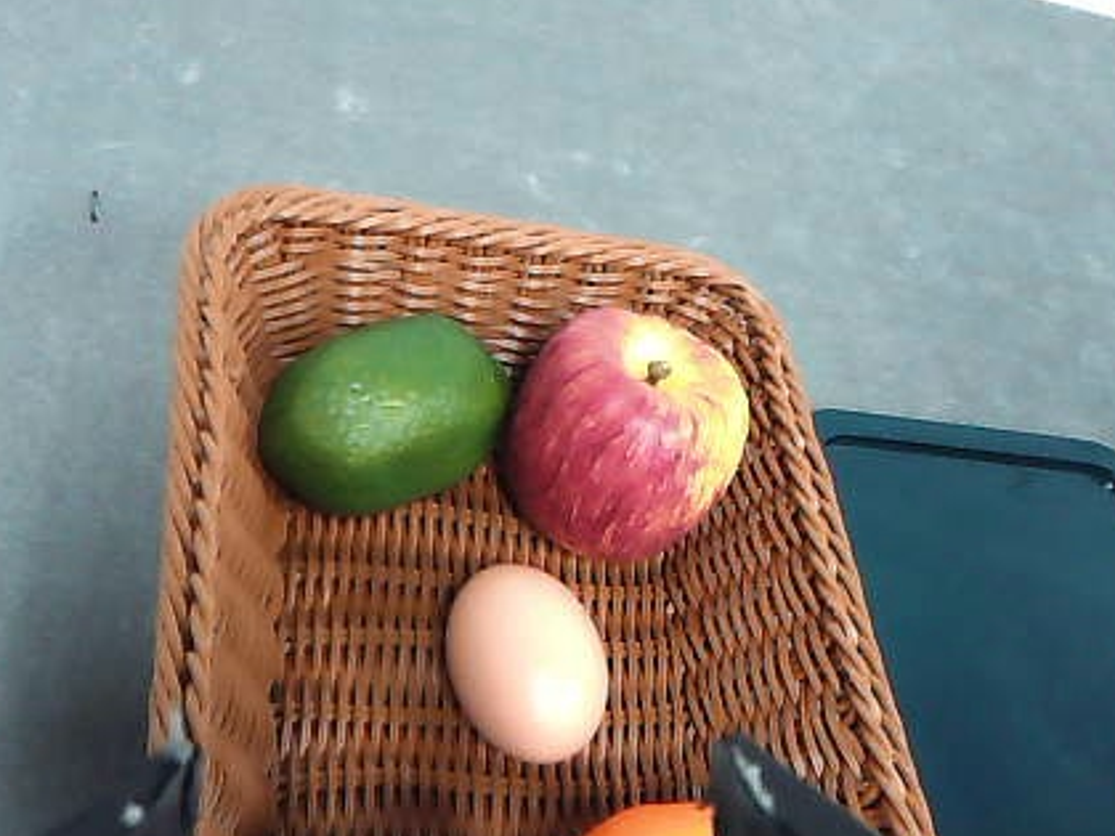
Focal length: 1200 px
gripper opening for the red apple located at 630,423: 7 cm
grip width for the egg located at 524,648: 4 cm
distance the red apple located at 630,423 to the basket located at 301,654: 12 cm
